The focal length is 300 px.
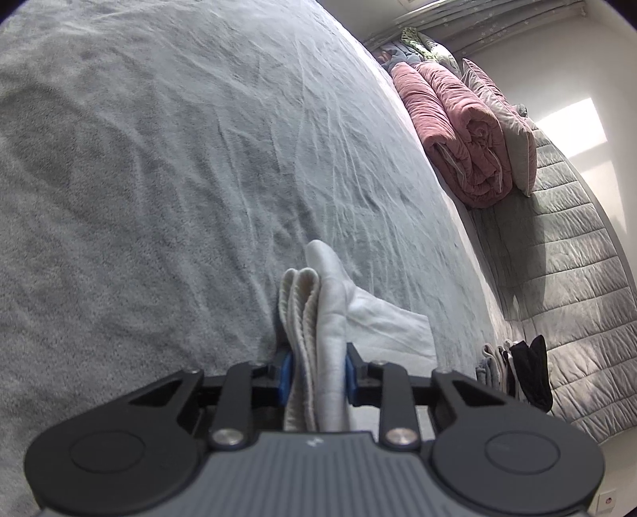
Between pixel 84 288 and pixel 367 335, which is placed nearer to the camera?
pixel 84 288

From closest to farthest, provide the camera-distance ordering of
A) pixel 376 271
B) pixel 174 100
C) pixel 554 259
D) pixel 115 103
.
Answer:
pixel 115 103, pixel 174 100, pixel 376 271, pixel 554 259

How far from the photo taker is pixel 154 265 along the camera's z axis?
0.361 feet

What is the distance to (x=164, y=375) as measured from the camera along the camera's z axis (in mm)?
99

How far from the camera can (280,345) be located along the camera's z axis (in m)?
0.14

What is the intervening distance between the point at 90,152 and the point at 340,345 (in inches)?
5.75

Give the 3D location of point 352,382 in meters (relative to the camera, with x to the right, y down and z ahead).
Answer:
(0.015, 0.038, 0.108)

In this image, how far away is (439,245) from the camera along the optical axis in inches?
19.88

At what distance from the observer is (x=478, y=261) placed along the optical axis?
0.84m

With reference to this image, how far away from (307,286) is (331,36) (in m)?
0.78

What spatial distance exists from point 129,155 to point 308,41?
1.584 feet

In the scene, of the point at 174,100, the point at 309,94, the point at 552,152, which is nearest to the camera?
the point at 174,100

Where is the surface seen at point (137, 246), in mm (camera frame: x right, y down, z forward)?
(-72, -14, 106)

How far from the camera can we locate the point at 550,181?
3.241 ft

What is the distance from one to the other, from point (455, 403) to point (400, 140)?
65.6cm

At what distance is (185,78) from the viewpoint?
15.3 cm

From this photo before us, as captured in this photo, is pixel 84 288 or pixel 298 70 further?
pixel 298 70

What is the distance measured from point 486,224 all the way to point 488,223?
14 mm

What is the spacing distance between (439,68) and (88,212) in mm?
1367

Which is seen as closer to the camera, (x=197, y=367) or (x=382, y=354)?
(x=197, y=367)

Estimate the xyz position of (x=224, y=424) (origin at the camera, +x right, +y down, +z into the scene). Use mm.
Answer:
(-22, 35, 65)

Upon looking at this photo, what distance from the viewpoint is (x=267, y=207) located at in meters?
0.18

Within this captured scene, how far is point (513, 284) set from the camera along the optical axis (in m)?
0.94
